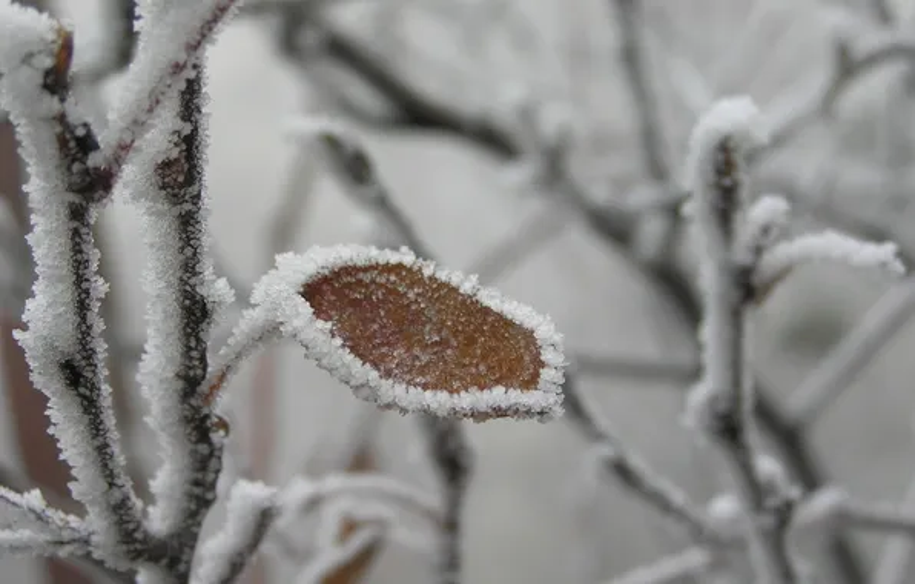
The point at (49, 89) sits 0.12 m from the camera.
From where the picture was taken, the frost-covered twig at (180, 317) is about 0.14 m away.
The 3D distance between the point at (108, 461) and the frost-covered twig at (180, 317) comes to 0.02 m.
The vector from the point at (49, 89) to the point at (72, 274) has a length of 0.02 m.
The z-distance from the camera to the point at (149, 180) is 0.13 m.
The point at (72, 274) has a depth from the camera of 0.13 m.
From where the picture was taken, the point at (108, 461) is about 0.14 m away.
